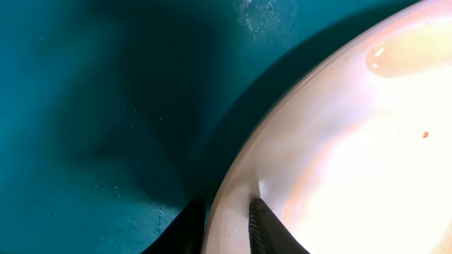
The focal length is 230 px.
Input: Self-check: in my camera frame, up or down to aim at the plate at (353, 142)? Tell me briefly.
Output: Up in the wrist-cam view.
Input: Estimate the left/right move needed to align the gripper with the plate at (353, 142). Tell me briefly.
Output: 5 centimetres to the right, roughly.
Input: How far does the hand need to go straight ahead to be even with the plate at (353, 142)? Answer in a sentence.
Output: I'd say 1 centimetre.
